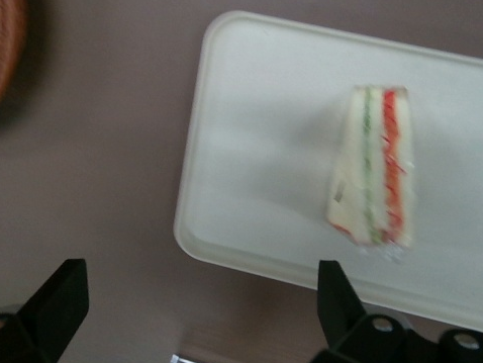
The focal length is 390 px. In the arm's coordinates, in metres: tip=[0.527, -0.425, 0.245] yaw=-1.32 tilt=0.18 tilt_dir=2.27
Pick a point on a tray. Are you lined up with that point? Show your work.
Tray: at (263, 123)
Going straight down, the gripper lands at: (260, 133)
Gap right in the image ~ 0.002 m
Gap up in the image ~ 0.009 m
Image right, in the arm's axes = (cos(yaw), sin(yaw)) = (cos(-1.32), sin(-1.32)) = (0.248, -0.969)
Image up, in the arm's axes = (-sin(yaw), cos(yaw)) = (0.969, 0.248)
Move = gap right * image right + gap up * image up = 0.002 * (0.248, -0.969) + 0.009 * (0.969, 0.248) = (0.009, 0.000) m
Goal = tip + move = (0.527, -0.425) + (0.009, 0.000) = (0.536, -0.425) m
Distance to move = sqrt(0.009**2 + 0.000**2) = 0.009 m
Lined up (within 0.02 m)? 0.009 < 0.02, so yes
